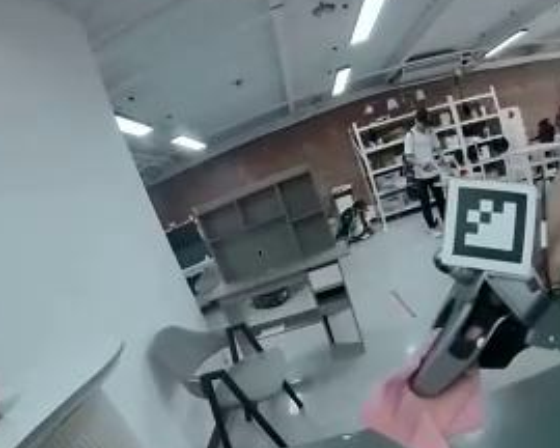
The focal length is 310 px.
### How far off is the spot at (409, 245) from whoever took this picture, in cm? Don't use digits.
three hundred ninety-five centimetres

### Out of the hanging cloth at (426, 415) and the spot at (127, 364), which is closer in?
the hanging cloth at (426, 415)

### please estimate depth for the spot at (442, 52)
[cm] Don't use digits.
four hundred eighty-one centimetres

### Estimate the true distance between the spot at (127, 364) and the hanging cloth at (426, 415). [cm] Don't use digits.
one hundred twenty-nine centimetres

